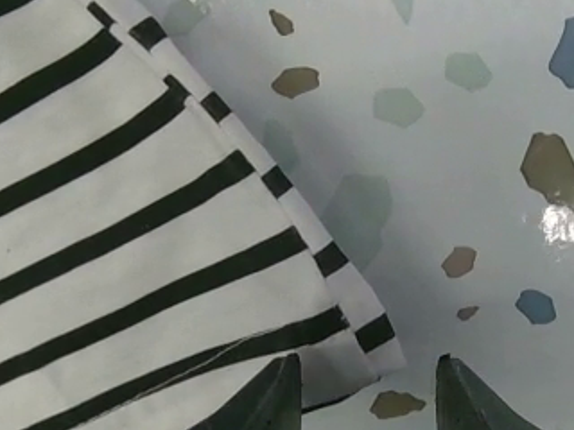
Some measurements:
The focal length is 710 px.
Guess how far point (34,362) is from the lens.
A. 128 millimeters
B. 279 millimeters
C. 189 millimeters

C

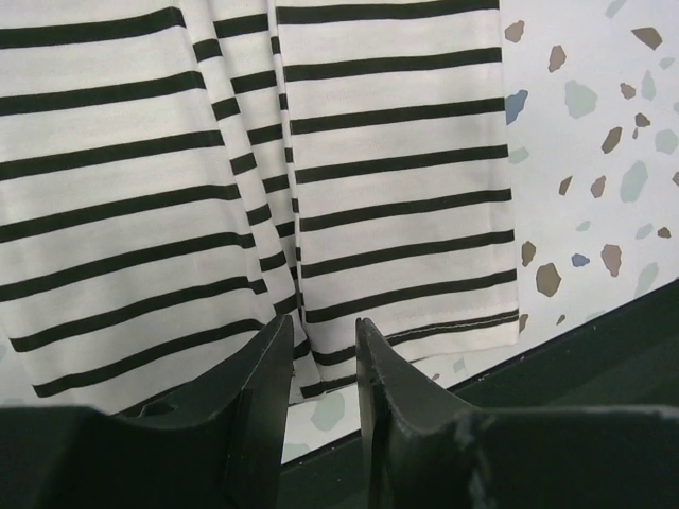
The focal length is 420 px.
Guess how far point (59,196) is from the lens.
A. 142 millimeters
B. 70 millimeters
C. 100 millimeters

A

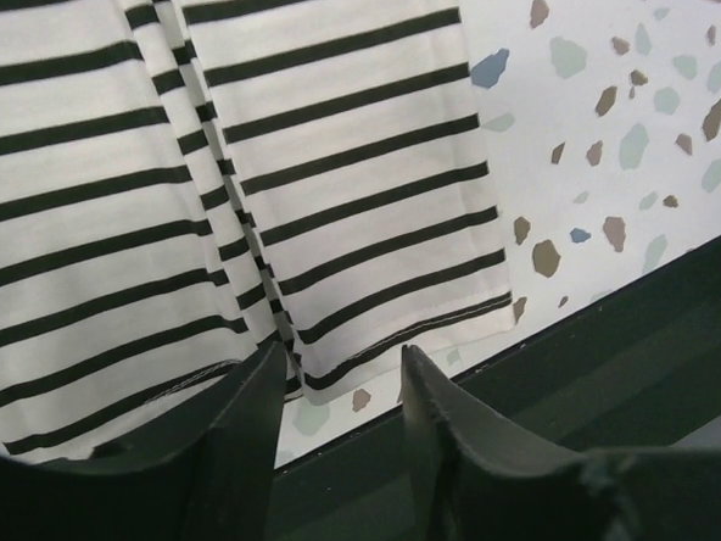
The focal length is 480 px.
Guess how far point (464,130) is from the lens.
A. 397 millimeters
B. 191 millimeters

B

